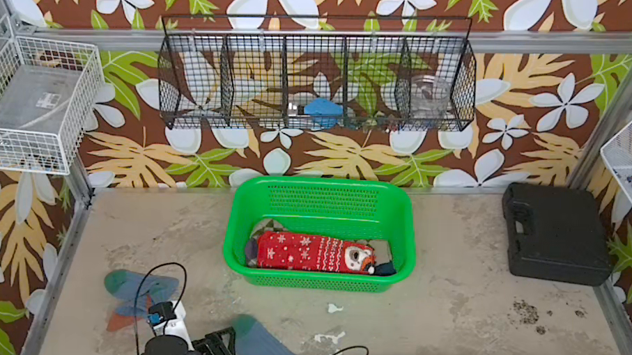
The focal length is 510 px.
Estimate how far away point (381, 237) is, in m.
1.125
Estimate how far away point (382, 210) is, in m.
1.154
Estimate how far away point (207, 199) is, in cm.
121.4
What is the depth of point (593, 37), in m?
0.957
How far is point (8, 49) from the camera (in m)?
0.896
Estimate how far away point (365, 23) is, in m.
0.938
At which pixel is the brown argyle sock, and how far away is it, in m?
(270, 224), 1.114 m
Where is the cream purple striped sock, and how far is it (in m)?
(384, 265), 1.054 m
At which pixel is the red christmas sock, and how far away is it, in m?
(273, 249), 1.060 m
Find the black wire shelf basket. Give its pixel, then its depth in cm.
(244, 72), 99.7 cm
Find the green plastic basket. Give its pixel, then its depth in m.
(346, 234), 1.140 m
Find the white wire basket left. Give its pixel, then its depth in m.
(22, 105), 0.862 m
